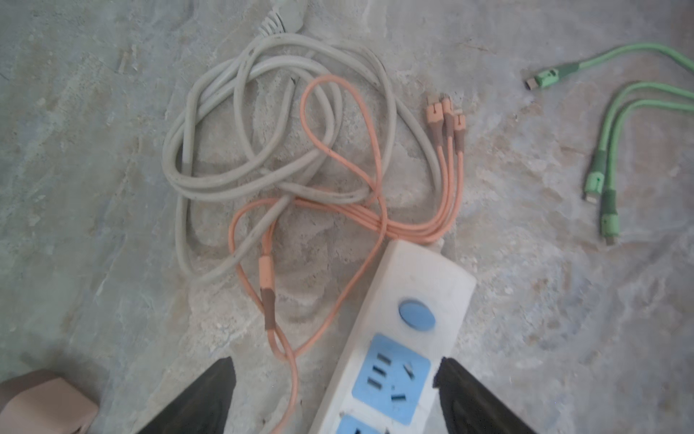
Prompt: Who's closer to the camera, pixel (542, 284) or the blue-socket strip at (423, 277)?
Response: The blue-socket strip at (423, 277).

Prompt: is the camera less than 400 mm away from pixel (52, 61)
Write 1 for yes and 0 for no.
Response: 1

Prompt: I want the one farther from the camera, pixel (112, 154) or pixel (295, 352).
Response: Pixel (112, 154).

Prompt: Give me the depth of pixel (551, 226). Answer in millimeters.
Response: 174 mm.

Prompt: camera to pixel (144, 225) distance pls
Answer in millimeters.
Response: 175 mm.

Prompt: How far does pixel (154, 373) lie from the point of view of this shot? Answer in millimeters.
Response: 159 mm.

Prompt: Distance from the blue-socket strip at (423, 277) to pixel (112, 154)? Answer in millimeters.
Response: 237 mm.

